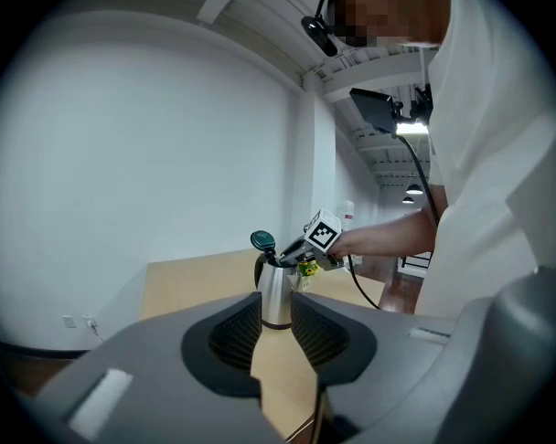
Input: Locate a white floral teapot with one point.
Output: I can't see the white floral teapot here.
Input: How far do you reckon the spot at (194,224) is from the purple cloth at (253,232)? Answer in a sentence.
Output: I can't tell, because I don't see any purple cloth.
